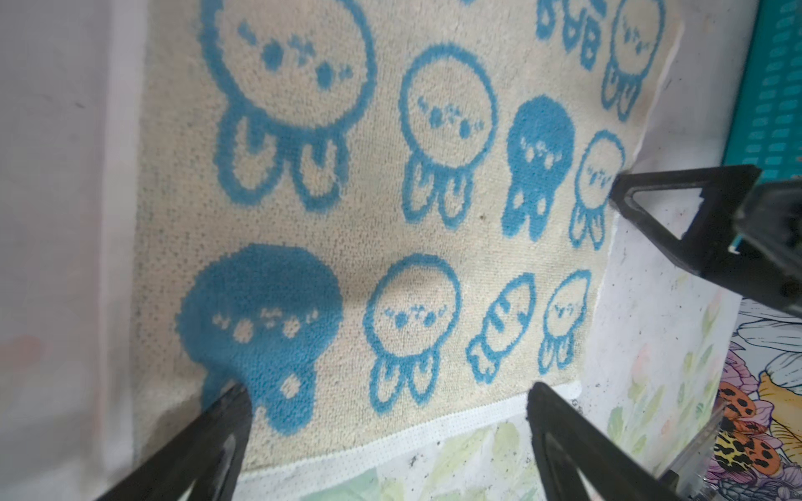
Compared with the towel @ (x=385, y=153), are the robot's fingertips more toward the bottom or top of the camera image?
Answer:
bottom
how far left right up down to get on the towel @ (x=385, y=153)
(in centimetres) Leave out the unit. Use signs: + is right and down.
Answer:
[-0.1, -6.8]
